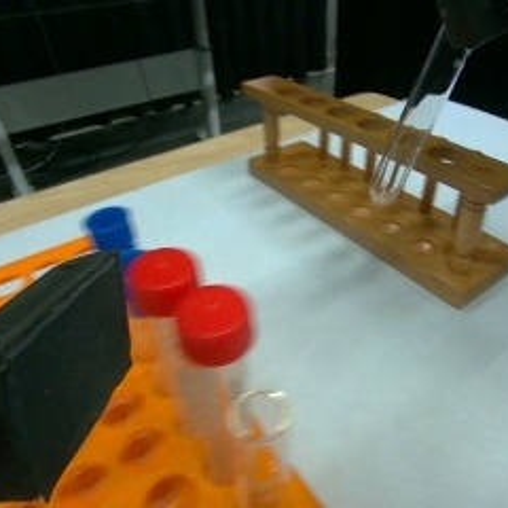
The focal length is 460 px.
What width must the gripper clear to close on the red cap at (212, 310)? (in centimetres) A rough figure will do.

It measures about 2 centimetres.

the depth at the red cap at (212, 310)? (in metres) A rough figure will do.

Somewhere near 0.12 metres.

